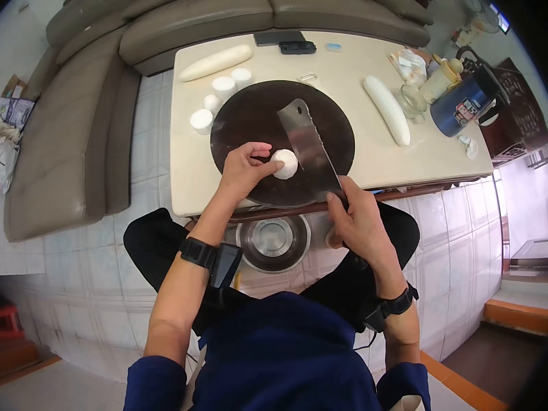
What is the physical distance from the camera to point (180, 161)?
1.501 ft

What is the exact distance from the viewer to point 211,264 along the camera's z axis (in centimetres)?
30.2

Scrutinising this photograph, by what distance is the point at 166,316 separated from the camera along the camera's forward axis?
25.0cm

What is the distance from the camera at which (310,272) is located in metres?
0.897

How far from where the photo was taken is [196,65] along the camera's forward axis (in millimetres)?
473

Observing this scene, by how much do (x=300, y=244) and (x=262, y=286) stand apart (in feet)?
0.778

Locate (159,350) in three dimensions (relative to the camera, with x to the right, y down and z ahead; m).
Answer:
(-0.144, 0.189, 0.195)

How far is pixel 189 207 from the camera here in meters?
0.441

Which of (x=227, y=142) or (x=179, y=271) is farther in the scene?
(x=227, y=142)

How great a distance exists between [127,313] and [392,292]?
1.231 m

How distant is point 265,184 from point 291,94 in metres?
0.229

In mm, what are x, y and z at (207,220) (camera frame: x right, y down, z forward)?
(-101, 23, 311)

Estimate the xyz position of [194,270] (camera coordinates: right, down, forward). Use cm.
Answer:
(-11.7, 9.6, 28.8)

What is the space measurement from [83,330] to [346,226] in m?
1.721

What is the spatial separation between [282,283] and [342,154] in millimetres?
630

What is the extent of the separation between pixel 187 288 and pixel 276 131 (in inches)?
13.89

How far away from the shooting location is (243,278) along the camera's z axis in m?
0.835

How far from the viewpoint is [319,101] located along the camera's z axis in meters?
0.445

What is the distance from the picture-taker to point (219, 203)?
0.317 metres
